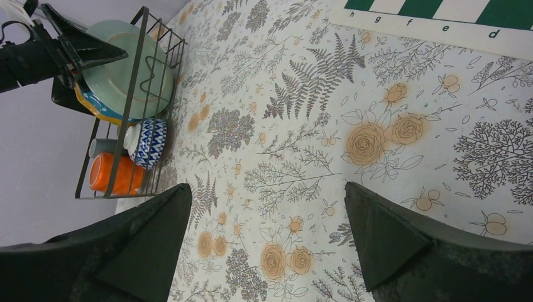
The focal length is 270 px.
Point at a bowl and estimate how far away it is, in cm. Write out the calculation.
Location: (145, 138)
Endpoints: (139, 166), (149, 118)
Apparent span = √((149 - 139)² + (166 - 118)²) = 49 px
Real span ≈ 9.9 cm
Distance from the camera = focal length × real span / apparent span = 270 × 9.9 / 49 = 54.6 cm
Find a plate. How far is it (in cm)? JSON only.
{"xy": [106, 78], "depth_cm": 50.1}
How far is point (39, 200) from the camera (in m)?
0.71
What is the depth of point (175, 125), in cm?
59.4
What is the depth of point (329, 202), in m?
0.28
